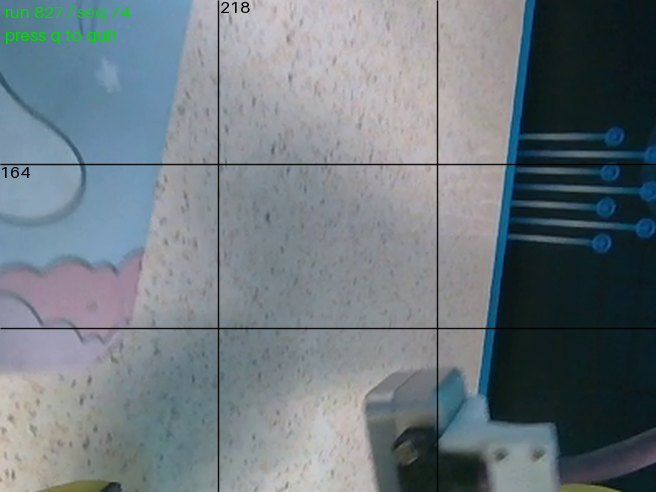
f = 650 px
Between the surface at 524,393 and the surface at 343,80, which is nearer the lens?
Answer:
the surface at 343,80
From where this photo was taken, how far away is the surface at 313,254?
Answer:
34.4 cm
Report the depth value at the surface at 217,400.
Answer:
28.3 cm
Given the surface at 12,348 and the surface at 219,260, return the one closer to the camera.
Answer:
the surface at 12,348
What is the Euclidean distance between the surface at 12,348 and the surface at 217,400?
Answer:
17.7 cm
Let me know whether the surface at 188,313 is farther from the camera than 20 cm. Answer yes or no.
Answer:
yes
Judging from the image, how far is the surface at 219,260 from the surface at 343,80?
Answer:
13.8 cm
